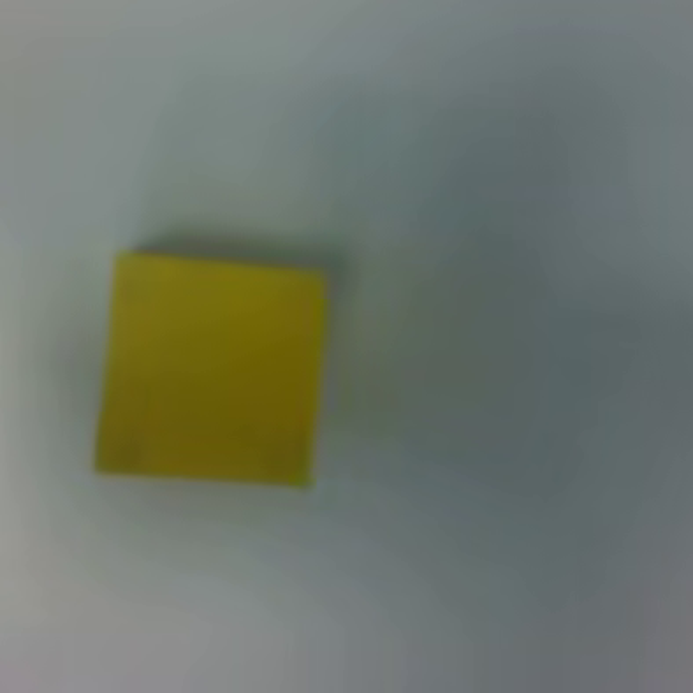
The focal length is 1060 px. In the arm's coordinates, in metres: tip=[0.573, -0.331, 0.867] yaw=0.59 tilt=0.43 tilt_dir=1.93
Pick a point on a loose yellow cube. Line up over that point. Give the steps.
Loose yellow cube: at (213, 366)
Spot straight below the gripper: (270, 461)
Offset right in the picture: about -0.010 m
Offset up in the picture: about 0.017 m
Picture right, in the arm's axes = (cos(yaw), sin(yaw)) = (cos(0.59), sin(0.59)) = (0.831, 0.556)
Picture up, in the arm's axes = (-sin(yaw), cos(yaw)) = (-0.556, 0.831)
Move = offset right * picture right + offset up * picture up = -0.010 * (0.831, 0.556) + 0.017 * (-0.556, 0.831) = (-0.018, 0.009) m
New position = tip + move = (0.573, -0.331) + (-0.018, 0.009) = (0.555, -0.322) m
Distance to move = sqrt((-0.018)^2 + 0.009^2) = 0.02012 m
Lined up already (within 0.02 m)? 0.02012 >= 0.02, so no
